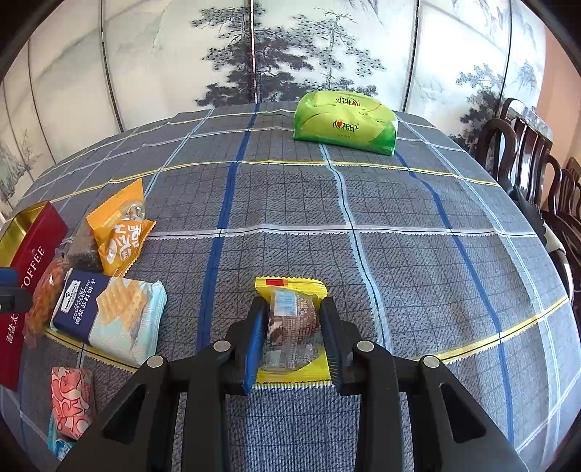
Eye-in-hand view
farther from camera (the surface at x=248, y=263 vs the surface at x=147, y=348): the surface at x=248, y=263
nearer item, the surface at x=135, y=93 vs the surface at x=170, y=295: the surface at x=170, y=295
farther from lens, the surface at x=386, y=322 or the surface at x=309, y=348: the surface at x=386, y=322
the surface at x=283, y=341 distance from lens: 10.1 cm
spatial distance the surface at x=248, y=263 to the surface at x=147, y=348: 8.7 cm
